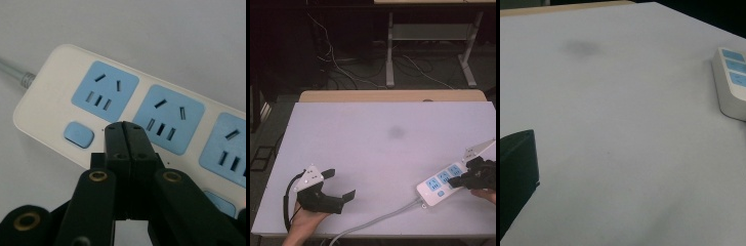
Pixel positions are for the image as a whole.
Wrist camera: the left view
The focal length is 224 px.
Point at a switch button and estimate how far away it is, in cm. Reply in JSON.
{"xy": [79, 134], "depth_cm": 13.7}
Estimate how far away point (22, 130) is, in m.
0.147
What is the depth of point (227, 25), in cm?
17.1
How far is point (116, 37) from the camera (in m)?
0.187
